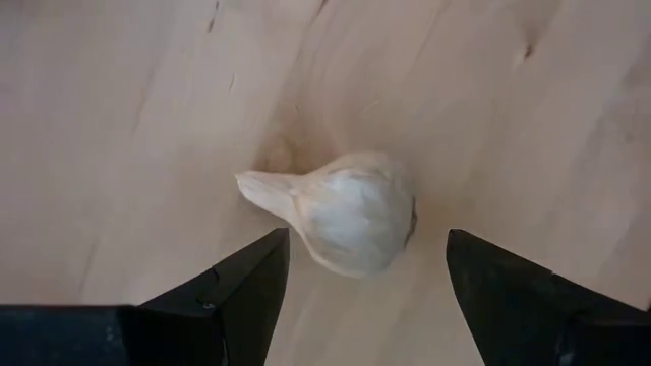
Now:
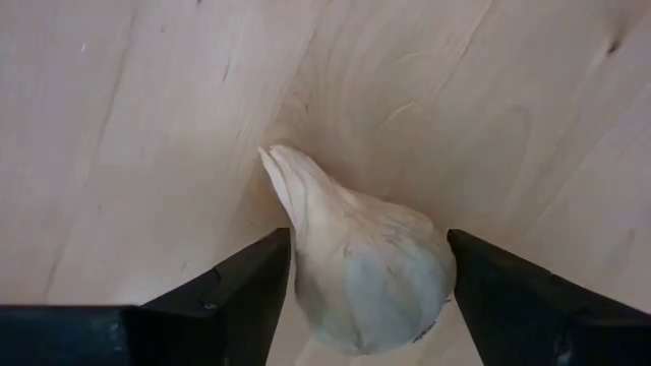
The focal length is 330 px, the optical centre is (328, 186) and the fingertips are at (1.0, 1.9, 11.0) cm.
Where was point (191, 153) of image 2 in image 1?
[205, 150]
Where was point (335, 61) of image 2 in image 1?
[316, 70]
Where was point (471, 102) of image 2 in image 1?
[422, 97]
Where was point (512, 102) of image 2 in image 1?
[453, 96]
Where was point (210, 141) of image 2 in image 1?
[219, 140]
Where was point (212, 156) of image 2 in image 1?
[221, 151]
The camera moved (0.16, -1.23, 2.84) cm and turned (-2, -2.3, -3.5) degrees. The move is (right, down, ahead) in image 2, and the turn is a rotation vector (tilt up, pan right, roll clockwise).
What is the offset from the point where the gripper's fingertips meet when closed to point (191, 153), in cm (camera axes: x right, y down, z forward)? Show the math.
In image 1: (205, 150)
Lens distortion: small
Without the rotation = (205, 150) rotated by (2, 2.3, 3.5) degrees = (222, 132)
Shift in x = 222 − 191 = 31 px
Pixels from centre = 222 − 328 = -106 px
Depth = (focal length × move right − pixels from centre × move ahead) ÷ shift = (330 × 0.16 − (-106) × 2.84) ÷ 31 = (52.8 − (-301.04)) ÷ 31 = 353.84 ÷ 31 = 11.4 cm
Right of the camera = (x − centre x) × depth ÷ focal length = (191 − 328) × 11.4 ÷ 330 = -4.7 cm
Down from the camera = (y − centre y) × depth ÷ focal length = (153 − 186) × 11.4 ÷ 330 = -1.1 cm
From the fingertips = (right, down, depth) − fingertips = (-4.7, -1.1, 11.4) − (1.0, 1.9, 11.0) = (-5.7, -3.0, 0.4) cm
If I closed now, would that point be between the fingertips? no
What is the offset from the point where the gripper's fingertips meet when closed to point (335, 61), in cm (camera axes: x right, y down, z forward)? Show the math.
In image 1: (316, 70)
Lens distortion: small
Without the rotation = (316, 70) rotated by (2, 2.3, 3.5) degrees = (337, 57)
Shift in y = 57 − 61 = -4 px, too small to triangulate
Estimated depth ≈ 10.6 cm
Right of the camera = (x − centre x) × depth ÷ focal length = (335 − 328) × 10.6 ÷ 330 = 0.2 cm
Down from the camera = (y − centre y) × depth ÷ focal length = (61 − 186) × 10.6 ÷ 330 = -4.0 cm
From the fingertips = (right, down, depth) − fingertips = (0.2, -4.0, 10.6) − (1.0, 1.9, 11.0) = (-0.8, -5.9, -0.4) cm
If I closed now, would that point be between the fingertips? no
